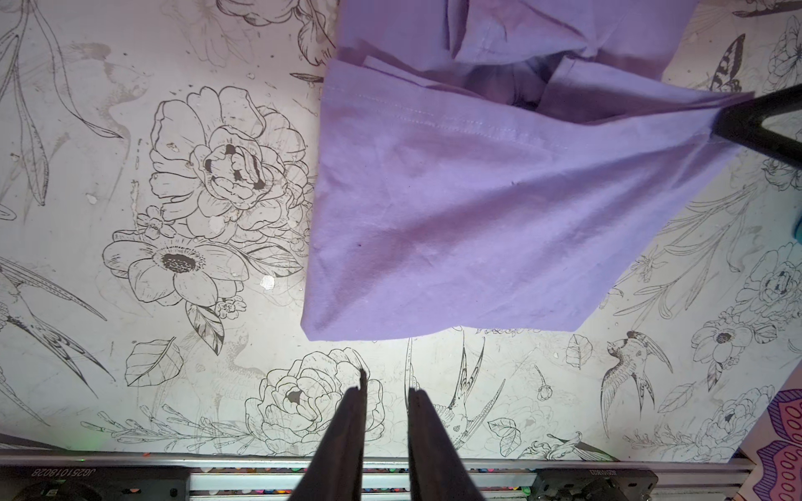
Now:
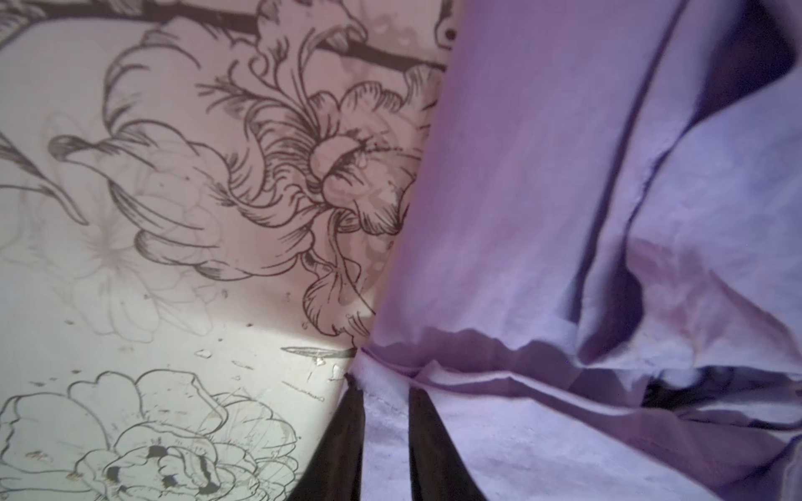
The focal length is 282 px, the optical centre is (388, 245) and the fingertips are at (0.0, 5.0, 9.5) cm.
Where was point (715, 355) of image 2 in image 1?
[520, 33]
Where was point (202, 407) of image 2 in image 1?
[252, 116]
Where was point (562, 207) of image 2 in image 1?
out of view
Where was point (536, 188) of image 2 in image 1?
out of view
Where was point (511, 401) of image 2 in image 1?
[414, 85]
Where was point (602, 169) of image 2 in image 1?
out of view
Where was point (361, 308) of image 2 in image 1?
[329, 45]
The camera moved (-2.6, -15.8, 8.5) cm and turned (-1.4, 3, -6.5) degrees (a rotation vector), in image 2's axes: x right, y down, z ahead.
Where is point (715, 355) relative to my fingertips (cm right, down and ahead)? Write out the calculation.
Same point in image 1: (520, 33)
Lens distortion: small, but non-square pixels can throw off triangulation
Estimated depth ≈ 9.1 cm
Right of the camera ≈ 10.6 cm
Down from the camera ≈ 3.3 cm
From the fingertips = (right, down, depth) - fingertips = (10.6, 3.3, 9.1) - (0.0, 5.0, 9.5) = (10.6, -1.7, -0.4) cm
Between the fingers? no
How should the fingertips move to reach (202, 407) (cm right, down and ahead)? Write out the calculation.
Same point in image 1: (252, 116)
Lens distortion: small
Corrected for the turn = (252, 116) rotated by (1.4, -3, 6.5) degrees = (248, 88)
Disparity in y = 88 - 407 = -319 px
Pixels from centre = 88 - 245 = -157 px
Depth = (focal length × move down - pixels from centre × move ahead) / disparity = (282 × (-15.8) - (-157) × 8.5) / (-319) = (-4455.6 - (-1334.5)) / (-319) = -3121.1 / (-319) = 9.8 cm
Right of the camera ≈ -6.5 cm
Down from the camera ≈ 5.3 cm
From the fingertips = (right, down, depth) - fingertips = (-6.5, 5.3, 9.8) - (0.0, 5.0, 9.5) = (-6.5, 0.3, 0.3) cm
Between the fingers? no
